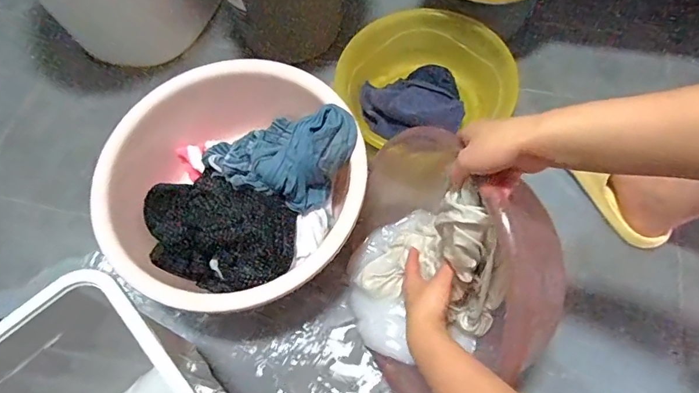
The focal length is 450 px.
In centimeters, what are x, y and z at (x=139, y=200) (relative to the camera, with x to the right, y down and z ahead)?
(-39.8, 0.8, 84.8)

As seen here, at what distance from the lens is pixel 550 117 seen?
1.201ft

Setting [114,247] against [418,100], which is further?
[418,100]

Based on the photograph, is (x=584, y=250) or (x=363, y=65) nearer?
(x=584, y=250)

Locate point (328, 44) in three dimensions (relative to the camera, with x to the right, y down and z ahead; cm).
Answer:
(-4.5, -31.9, 94.3)

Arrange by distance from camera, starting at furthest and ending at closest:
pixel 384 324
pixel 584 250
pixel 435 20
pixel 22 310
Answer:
1. pixel 435 20
2. pixel 584 250
3. pixel 384 324
4. pixel 22 310

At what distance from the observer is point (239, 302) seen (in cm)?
57.2

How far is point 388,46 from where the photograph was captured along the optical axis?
851 mm

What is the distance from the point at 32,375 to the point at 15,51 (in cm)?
77.1

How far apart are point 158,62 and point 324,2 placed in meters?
0.362

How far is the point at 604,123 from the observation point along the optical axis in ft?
1.114

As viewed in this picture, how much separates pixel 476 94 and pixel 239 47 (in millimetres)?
485

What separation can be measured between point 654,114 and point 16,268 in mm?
934

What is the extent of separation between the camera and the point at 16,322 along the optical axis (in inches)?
16.83

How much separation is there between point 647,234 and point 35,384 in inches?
33.58

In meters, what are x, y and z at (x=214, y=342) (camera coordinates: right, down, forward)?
(-0.207, 0.224, 0.686)

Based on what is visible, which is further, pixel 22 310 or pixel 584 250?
pixel 584 250

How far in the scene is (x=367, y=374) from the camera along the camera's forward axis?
2.212 ft

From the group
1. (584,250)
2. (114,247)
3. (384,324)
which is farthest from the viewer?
(584,250)

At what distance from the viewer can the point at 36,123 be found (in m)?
0.892

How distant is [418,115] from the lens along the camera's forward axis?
77.0cm

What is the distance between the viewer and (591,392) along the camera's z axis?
0.649 m

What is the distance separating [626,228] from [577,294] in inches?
5.28
